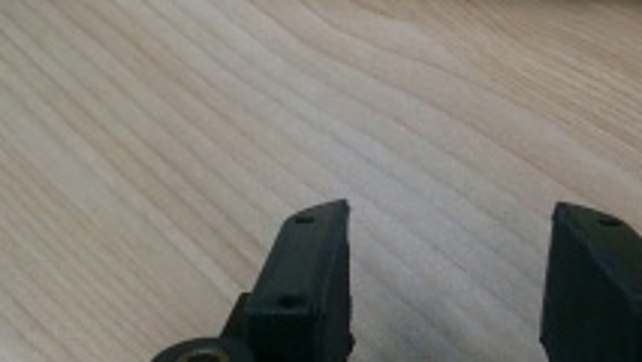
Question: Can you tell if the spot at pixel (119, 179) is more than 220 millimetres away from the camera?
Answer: No

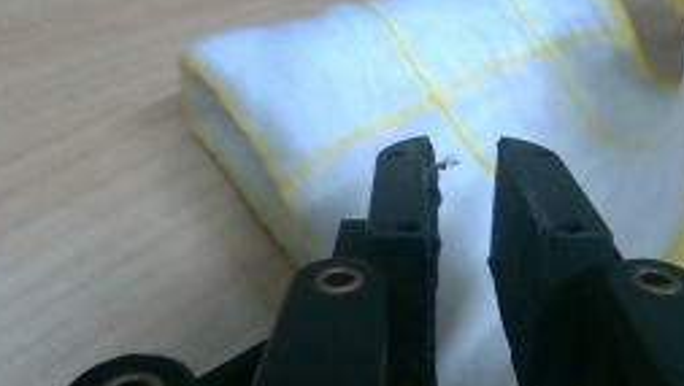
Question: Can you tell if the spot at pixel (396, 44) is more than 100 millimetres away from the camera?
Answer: Yes

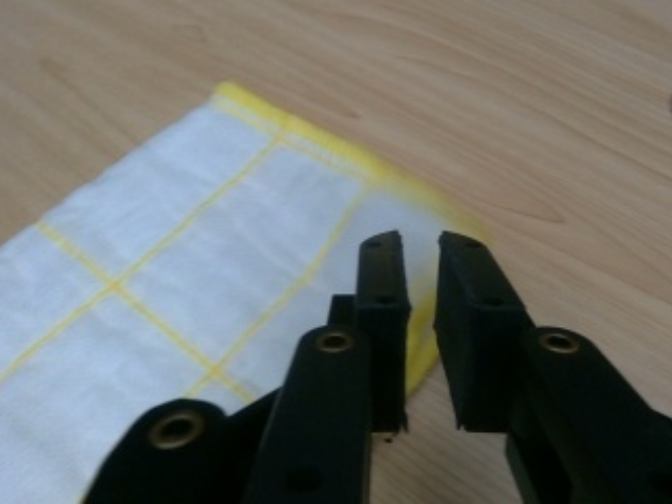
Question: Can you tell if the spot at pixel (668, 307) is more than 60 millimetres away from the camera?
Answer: Yes

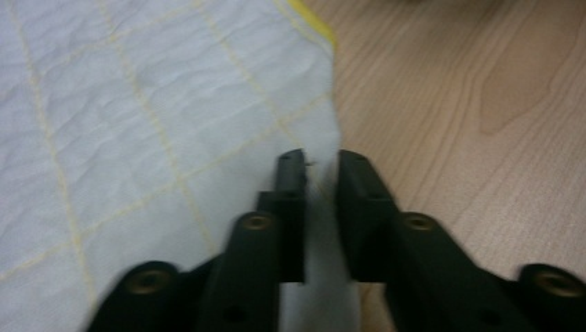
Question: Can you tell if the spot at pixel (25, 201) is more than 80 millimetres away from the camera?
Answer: Yes

